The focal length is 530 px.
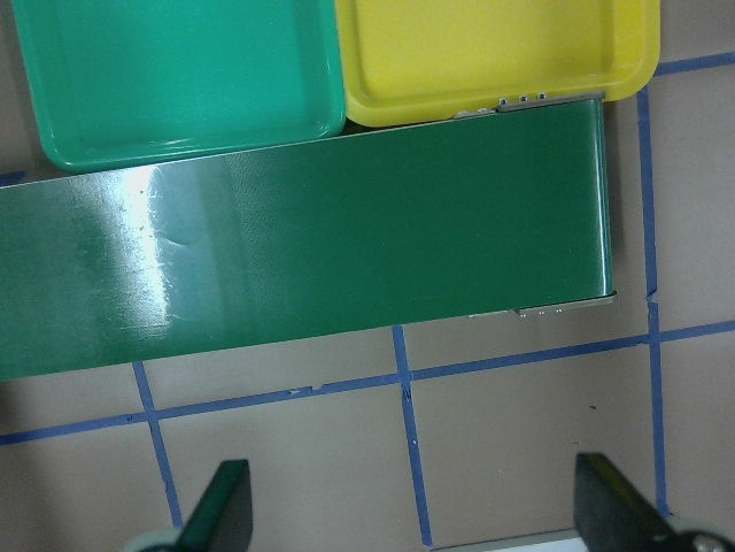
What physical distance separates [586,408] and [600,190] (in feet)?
0.743

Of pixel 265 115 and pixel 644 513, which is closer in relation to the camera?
pixel 644 513

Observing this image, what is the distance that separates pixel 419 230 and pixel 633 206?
21.1 cm

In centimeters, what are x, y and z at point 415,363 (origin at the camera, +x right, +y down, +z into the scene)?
(4.4, 8.2, 50.6)

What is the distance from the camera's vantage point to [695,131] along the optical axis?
464 mm

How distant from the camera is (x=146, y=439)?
518 mm

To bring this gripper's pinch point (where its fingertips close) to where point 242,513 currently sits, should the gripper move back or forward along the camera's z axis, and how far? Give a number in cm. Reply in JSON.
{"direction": "back", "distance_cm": 2.2}

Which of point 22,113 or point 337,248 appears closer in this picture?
point 337,248

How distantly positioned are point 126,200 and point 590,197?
35.2cm

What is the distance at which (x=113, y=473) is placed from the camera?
525mm

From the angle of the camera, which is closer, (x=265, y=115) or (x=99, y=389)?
(x=265, y=115)

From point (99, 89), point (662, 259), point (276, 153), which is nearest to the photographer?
point (276, 153)

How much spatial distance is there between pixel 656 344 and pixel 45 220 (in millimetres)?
538

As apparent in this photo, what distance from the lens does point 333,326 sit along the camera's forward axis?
0.420 metres

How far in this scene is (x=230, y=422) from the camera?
0.515 meters

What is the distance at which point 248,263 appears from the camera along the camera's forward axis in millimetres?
412

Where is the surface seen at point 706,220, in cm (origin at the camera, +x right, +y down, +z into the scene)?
(30.6, -5.2, 48.1)

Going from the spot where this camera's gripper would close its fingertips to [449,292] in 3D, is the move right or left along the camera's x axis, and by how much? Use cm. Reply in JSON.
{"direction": "right", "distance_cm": 5.1}

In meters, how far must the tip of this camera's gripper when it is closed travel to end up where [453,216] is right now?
0.273

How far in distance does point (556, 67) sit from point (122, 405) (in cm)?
49.9

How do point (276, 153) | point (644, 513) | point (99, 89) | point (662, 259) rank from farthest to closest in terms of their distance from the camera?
1. point (662, 259)
2. point (99, 89)
3. point (276, 153)
4. point (644, 513)

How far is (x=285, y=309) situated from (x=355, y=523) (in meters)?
0.261

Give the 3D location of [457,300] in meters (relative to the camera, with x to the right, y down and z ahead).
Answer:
(0.069, 0.018, 0.418)

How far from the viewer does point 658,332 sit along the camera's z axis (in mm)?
502

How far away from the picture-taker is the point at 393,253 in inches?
16.21

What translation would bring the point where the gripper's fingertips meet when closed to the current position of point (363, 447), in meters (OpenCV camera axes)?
(-0.018, 0.109, 0.362)

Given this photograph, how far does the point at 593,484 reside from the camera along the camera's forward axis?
13.3cm
